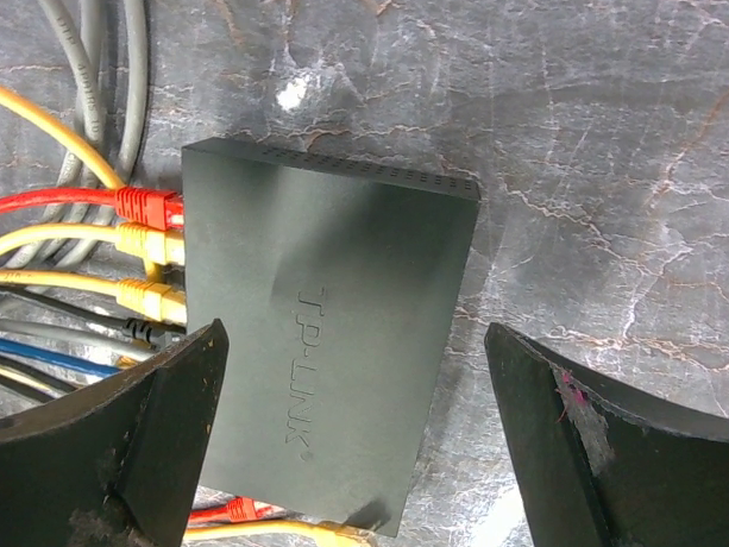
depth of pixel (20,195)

18.7 cm

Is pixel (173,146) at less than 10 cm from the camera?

no

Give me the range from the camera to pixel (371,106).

16.3 cm

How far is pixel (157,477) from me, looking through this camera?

9.9 cm

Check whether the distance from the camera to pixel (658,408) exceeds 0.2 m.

no

